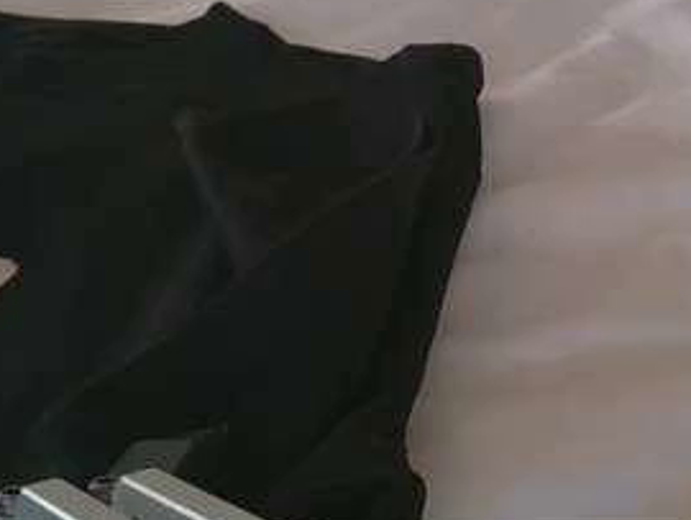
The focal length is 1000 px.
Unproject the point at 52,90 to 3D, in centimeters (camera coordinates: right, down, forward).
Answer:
(-11.4, -6.7, 40.1)

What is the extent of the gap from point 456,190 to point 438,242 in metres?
0.030

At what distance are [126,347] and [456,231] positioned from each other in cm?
10.9

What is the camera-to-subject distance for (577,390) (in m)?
0.259

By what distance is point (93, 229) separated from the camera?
0.321 m

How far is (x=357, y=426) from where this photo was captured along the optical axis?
9.64 inches

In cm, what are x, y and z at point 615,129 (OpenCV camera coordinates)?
(10.9, -5.3, 40.0)

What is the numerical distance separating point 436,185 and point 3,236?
5.35 inches

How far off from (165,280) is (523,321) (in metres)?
0.104

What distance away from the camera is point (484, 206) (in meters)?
0.346

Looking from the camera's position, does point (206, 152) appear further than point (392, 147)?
No

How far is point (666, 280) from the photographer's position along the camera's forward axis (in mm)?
300

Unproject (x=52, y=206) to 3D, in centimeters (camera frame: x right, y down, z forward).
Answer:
(-9.4, -1.8, 33.2)

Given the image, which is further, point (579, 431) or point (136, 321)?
point (136, 321)

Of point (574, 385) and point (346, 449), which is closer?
point (346, 449)

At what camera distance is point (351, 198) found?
0.286m

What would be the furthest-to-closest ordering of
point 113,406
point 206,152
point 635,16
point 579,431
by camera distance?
point 635,16
point 206,152
point 579,431
point 113,406

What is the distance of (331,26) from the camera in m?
0.497

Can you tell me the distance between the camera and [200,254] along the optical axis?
0.306m

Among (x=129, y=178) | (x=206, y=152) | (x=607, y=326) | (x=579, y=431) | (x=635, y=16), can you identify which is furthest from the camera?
(x=635, y=16)

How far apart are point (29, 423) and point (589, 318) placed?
151 mm

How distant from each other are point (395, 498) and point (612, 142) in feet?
0.697

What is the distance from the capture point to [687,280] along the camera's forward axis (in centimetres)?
29.9
